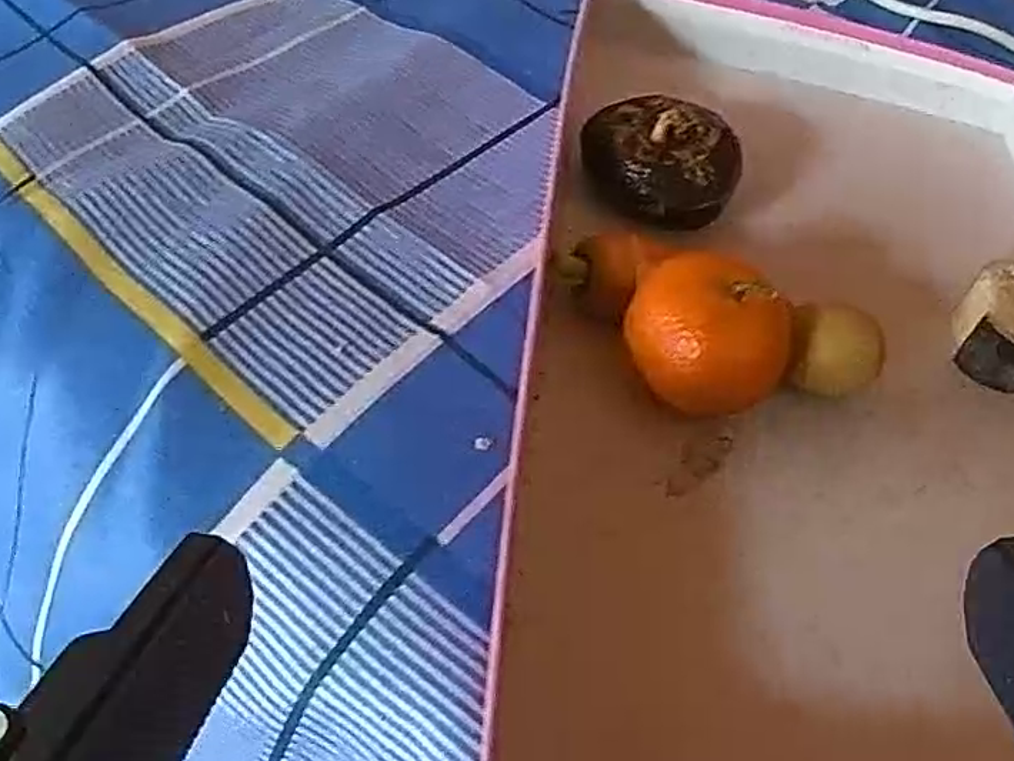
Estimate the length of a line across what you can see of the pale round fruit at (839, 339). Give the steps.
Real span ~ 2.3 cm
Edge pixels: (832, 399), (844, 306)
Span in pixels = sqrt((844 - 832)**2 + (399 - 306)**2) = 94 px
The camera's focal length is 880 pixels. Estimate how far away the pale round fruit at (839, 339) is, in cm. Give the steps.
Depth = focal length * real span / span in pixels = 880 * 2.3 / 94 = 21.5 cm
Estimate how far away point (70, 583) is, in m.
0.178
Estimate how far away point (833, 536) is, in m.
0.193
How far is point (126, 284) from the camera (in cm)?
20.4
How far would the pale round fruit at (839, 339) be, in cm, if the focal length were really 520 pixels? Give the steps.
Depth = focal length * real span / span in pixels = 520 * 2.3 / 94 = 12.7 cm
